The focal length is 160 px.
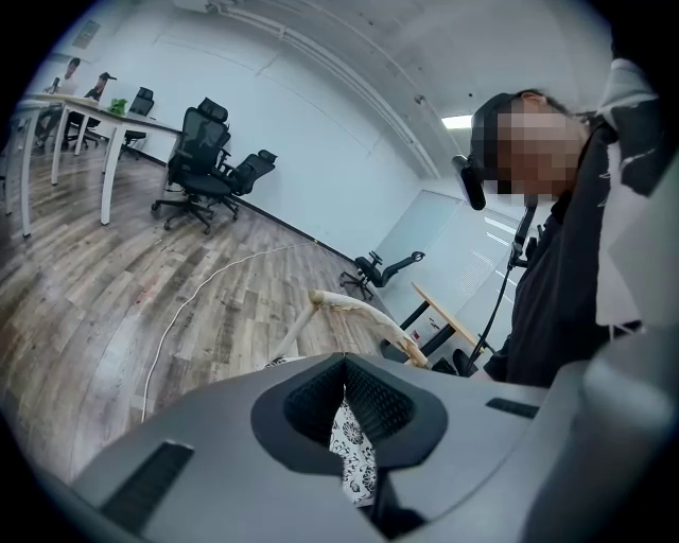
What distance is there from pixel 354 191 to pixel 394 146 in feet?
4.453

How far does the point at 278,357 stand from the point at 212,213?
199.6 cm

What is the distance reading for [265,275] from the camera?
142.6 cm

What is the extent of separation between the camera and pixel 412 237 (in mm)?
3000

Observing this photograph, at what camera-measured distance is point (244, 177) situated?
1829 mm

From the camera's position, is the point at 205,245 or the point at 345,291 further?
the point at 345,291

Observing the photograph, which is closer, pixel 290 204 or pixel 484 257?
pixel 484 257

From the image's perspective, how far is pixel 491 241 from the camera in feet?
5.735

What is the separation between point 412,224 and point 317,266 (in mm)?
2191

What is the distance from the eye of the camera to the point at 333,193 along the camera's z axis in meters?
3.033

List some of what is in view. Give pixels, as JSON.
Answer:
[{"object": "white desk", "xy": [86, 118]}]

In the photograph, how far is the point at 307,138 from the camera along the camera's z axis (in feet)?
7.829

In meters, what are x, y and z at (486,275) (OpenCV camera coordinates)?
(1.865, 0.016, 1.684)

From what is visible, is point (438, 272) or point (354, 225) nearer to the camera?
point (438, 272)

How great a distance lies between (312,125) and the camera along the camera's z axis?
2.290m

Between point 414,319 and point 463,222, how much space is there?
192.2cm

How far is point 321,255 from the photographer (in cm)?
303.5

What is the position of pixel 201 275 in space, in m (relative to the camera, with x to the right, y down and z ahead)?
(-1.007, 0.009, 0.916)
